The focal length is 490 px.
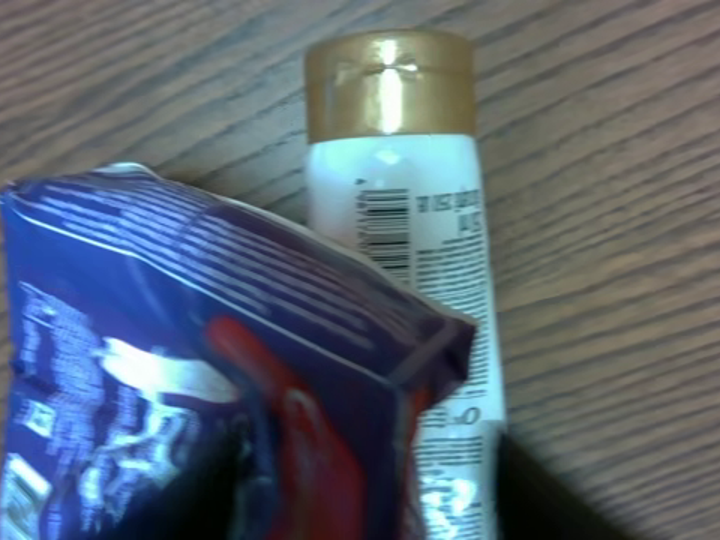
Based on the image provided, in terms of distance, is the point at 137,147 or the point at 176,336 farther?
the point at 137,147

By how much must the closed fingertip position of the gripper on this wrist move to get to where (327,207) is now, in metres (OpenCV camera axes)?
(-0.009, -0.050, 0.028)

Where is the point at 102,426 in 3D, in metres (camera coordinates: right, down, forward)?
(-0.057, 0.035, 0.108)

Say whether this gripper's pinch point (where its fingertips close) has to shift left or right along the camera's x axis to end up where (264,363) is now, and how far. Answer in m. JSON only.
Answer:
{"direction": "left", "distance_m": 0.017}

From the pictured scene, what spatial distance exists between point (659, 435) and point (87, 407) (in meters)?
0.19

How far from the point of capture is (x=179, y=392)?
9.3 cm

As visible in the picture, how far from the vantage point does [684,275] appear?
16.9cm

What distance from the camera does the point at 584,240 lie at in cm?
16.8

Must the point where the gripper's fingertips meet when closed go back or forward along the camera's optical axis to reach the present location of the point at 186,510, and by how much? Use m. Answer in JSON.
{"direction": "back", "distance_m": 0.034}

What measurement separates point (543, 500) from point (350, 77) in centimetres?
9.7

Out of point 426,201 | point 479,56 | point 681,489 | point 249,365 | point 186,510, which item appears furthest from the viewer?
point 681,489

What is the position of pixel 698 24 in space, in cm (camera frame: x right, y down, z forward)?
(11.2, -8.1, 15.8)

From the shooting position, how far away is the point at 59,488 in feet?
0.38

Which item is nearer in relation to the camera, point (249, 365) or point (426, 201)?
point (249, 365)

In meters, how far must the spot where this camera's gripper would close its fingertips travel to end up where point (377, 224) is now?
0.05

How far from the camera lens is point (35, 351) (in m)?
0.12

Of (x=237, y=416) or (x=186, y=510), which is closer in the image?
(x=186, y=510)

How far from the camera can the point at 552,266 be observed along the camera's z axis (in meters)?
0.17

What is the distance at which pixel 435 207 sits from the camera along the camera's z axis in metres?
0.12

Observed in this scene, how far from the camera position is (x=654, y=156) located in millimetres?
163

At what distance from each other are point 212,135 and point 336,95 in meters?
0.06

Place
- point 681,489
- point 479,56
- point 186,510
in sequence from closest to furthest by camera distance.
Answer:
1. point 186,510
2. point 479,56
3. point 681,489

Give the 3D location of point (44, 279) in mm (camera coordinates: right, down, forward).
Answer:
(-71, 2, 109)

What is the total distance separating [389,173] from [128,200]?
5.8 centimetres

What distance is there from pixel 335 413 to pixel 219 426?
2.4 centimetres

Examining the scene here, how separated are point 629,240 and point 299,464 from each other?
0.14 m

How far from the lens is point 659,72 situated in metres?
0.16
